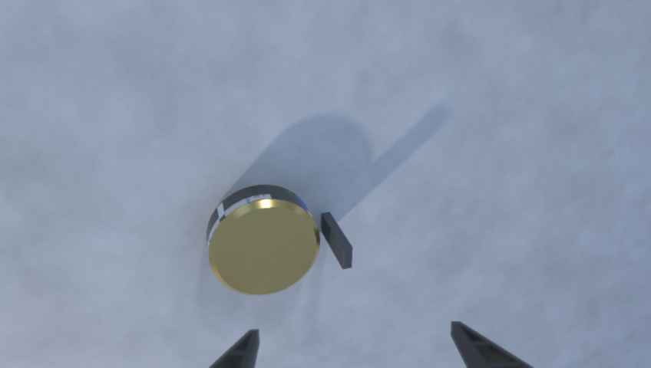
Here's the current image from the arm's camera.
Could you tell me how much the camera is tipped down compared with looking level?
60°
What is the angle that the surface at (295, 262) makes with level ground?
0°
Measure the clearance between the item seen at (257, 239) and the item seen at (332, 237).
10 mm
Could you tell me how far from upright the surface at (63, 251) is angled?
90°
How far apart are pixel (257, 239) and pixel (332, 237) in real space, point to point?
60 mm
